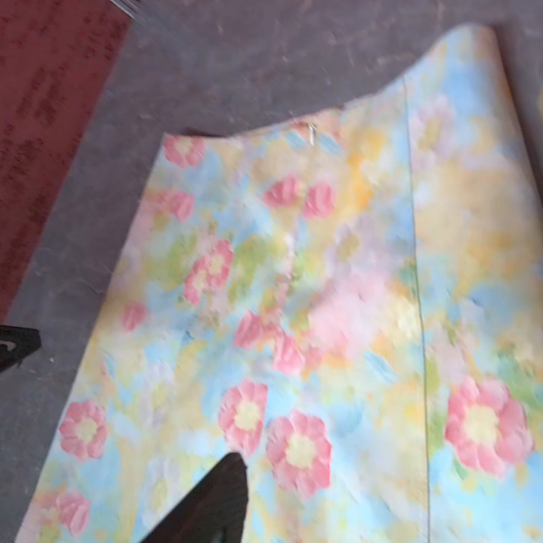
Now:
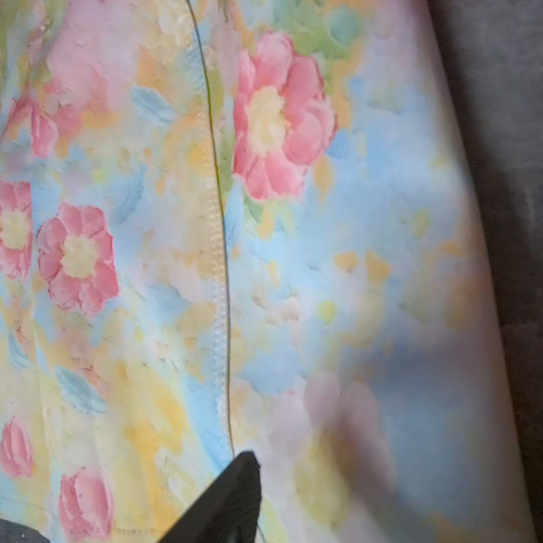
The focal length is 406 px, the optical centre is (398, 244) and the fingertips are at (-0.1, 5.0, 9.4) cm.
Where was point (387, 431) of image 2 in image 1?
out of view
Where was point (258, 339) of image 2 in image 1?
out of view
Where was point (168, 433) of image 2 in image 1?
out of view
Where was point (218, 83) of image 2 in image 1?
[435, 372]
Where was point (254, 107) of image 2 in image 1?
[474, 412]
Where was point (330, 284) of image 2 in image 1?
[517, 541]
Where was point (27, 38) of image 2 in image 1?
[274, 278]
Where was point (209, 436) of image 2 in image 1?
out of view
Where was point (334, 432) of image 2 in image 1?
out of view
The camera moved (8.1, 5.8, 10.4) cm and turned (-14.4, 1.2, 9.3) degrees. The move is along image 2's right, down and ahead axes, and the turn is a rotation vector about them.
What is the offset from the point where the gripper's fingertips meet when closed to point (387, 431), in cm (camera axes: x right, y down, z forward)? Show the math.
Same point in image 1: out of view, so can't triangulate
Depth ≈ 9.4 cm
Right of the camera ≈ -0.2 cm
Down from the camera ≈ 4.1 cm
From the fingertips = (right, down, depth) − fingertips = (-0.2, 4.1, 9.4) − (-0.1, 5.0, 9.4) = (-0.1, -0.9, 0.0) cm
Would the fingertips close on that exact spot? yes
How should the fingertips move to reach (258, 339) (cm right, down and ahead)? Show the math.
Same point in image 1: out of view, so can't triangulate
Depth ≈ 11.7 cm
Right of the camera = (x − centre x) × depth ÷ focal length = (258 − 398) × 11.7 ÷ 406 = -4.0 cm
Down from the camera = (y − centre y) × depth ÷ focal length = (339 − 244) × 11.7 ÷ 406 = 2.7 cm
From the fingertips = (right, down, depth) − fingertips = (-4.0, 2.7, 11.7) − (-0.1, 5.0, 9.4) = (-3.9, -2.3, 2.3) cm
Would the fingertips close on that exact spot? no
